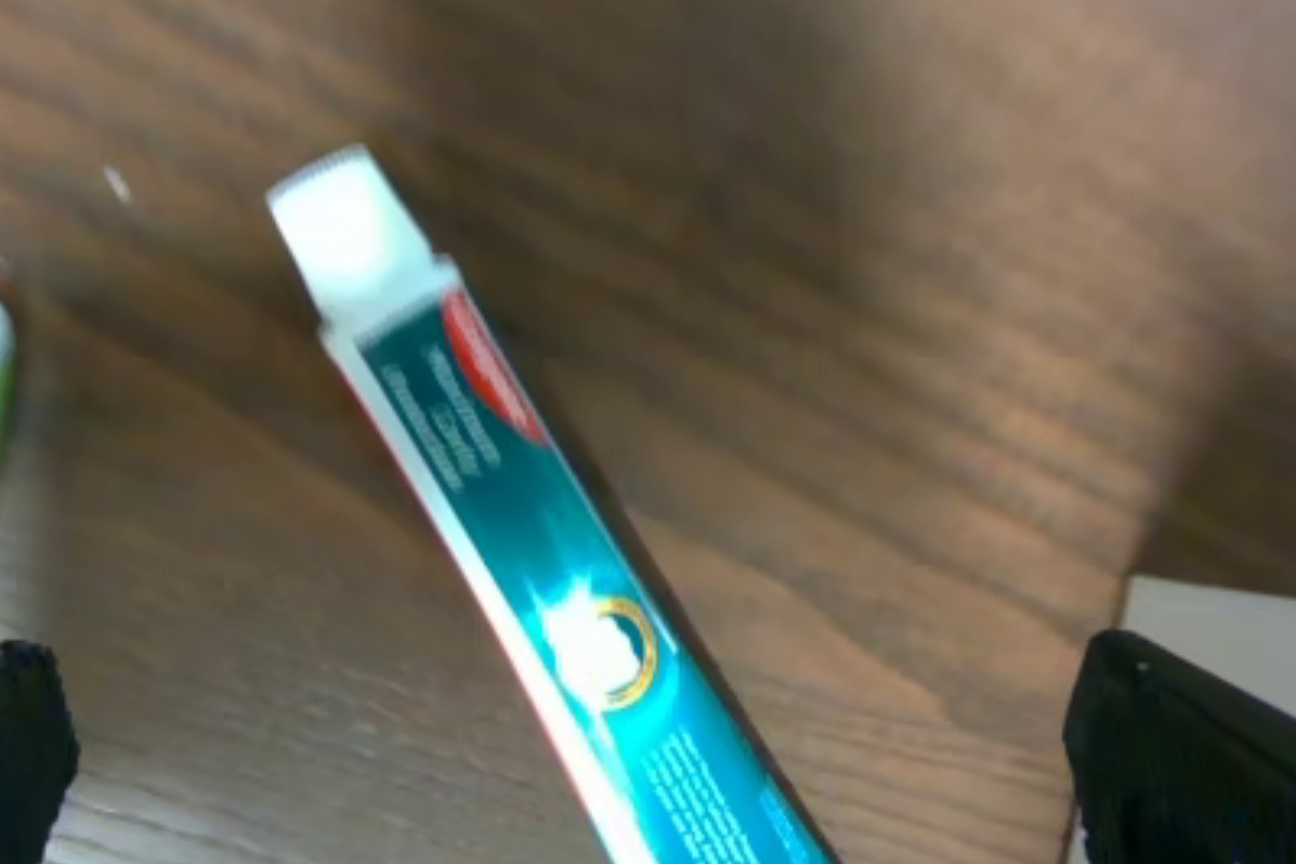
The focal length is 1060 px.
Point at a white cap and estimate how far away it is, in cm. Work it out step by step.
Location: (345, 222)
Opposite edges: (316, 162), (381, 293)
Size in the image = √((381 − 316)² + (293 − 162)²) = 146 px
Physical size ≈ 2.0 cm
Distance = focal length × physical size ÷ size in the image = 1060 × 2.0 ÷ 146 = 14.5 cm
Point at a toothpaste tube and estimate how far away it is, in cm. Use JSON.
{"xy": [699, 820], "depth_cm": 15.1}
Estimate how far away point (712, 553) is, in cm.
17.1
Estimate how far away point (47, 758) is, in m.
0.092
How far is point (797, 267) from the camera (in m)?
0.182
